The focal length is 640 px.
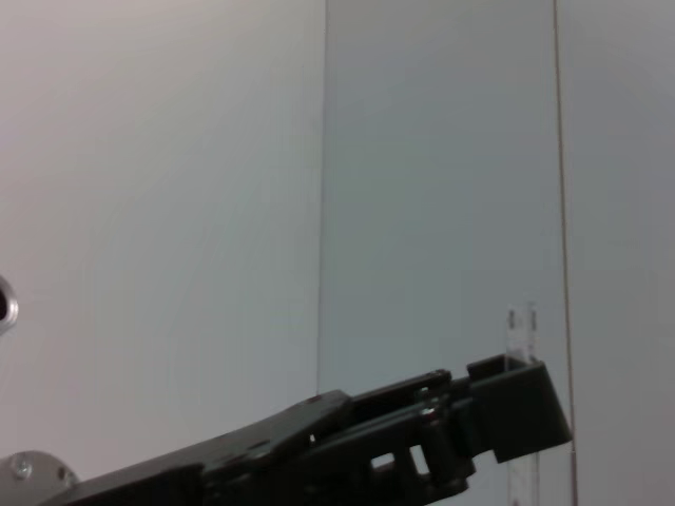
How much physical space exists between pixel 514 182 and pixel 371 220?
0.718 feet

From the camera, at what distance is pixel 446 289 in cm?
62.3

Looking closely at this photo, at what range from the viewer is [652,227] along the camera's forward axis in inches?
17.53

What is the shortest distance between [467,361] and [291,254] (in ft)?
1.016

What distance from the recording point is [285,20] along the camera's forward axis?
843 mm

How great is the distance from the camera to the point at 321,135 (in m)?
0.856

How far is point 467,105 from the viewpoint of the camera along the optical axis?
2.023 feet

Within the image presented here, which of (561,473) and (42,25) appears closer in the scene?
(561,473)

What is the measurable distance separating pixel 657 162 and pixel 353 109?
42.1 cm

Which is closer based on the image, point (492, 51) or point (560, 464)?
point (560, 464)

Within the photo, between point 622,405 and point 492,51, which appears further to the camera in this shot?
point 492,51

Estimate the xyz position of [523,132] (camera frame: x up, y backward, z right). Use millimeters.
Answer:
(105, -552, 154)

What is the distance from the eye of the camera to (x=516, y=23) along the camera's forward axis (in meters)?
0.571

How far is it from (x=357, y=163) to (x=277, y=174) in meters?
0.109

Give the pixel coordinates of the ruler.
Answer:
(519, 328)

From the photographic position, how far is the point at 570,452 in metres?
0.488

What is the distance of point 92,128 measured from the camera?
0.708 meters

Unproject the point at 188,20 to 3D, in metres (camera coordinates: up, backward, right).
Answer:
(0.281, -0.773, -0.188)
